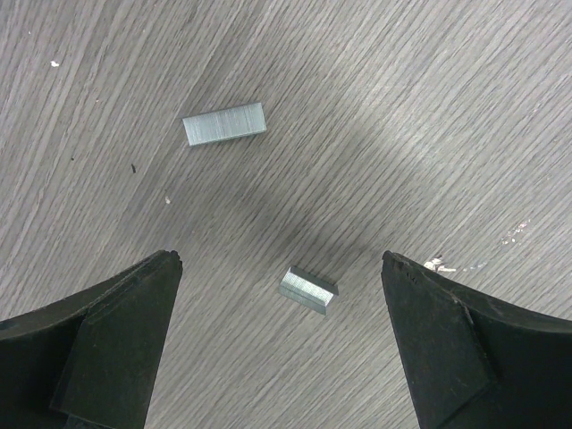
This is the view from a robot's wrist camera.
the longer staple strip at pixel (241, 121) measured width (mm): 12
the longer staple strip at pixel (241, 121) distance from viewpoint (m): 0.145
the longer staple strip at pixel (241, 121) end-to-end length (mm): 33
